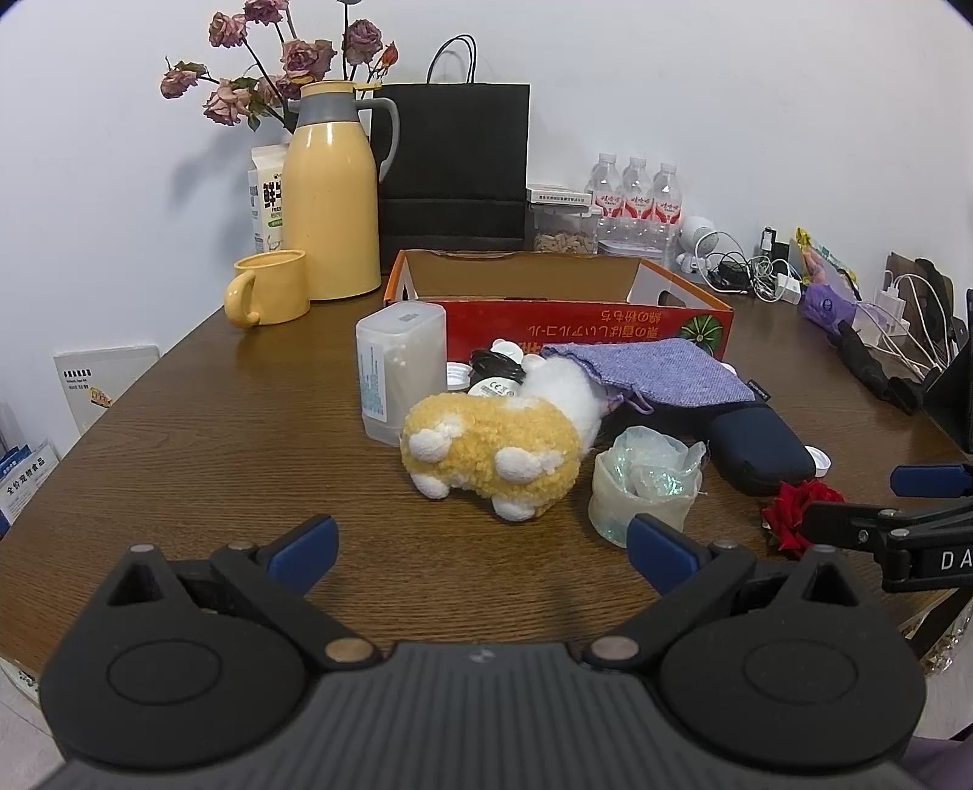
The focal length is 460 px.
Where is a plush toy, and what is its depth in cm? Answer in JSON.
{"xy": [518, 451], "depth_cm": 21.9}
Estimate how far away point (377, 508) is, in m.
0.25
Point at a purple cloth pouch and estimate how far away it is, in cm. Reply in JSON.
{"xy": [822, 305], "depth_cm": 61.4}
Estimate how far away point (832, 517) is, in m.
0.15
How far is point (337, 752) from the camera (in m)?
0.04
